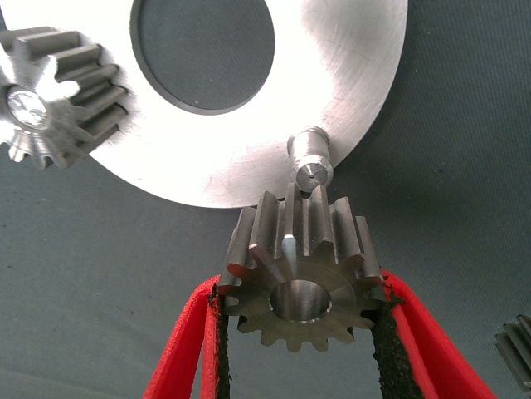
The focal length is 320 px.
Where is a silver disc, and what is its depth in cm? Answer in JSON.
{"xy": [338, 47], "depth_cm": 10.8}
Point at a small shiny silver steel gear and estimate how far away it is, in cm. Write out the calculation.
Position in the image: (60, 110)
Edges: (63, 31), (63, 167)
Apparent size = 167 − 31 = 136 px
True size ≈ 4.3 cm
Depth = focal length × true size ÷ apparent size = 320 × 4.3 ÷ 136 = 10.1 cm
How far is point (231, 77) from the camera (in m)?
0.119
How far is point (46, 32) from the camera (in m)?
0.101
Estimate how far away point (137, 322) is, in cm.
20.1
